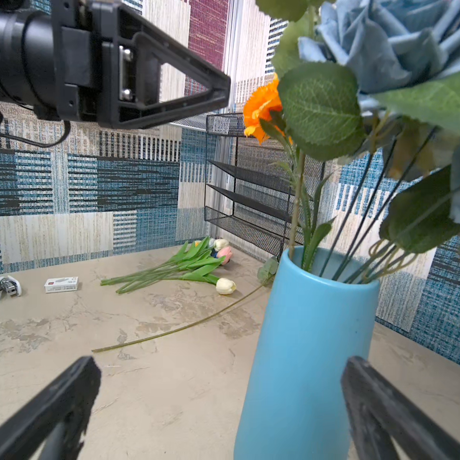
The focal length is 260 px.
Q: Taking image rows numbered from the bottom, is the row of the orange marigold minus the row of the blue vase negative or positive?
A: positive
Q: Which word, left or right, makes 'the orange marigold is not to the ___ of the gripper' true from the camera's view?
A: left
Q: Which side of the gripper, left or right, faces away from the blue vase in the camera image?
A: left
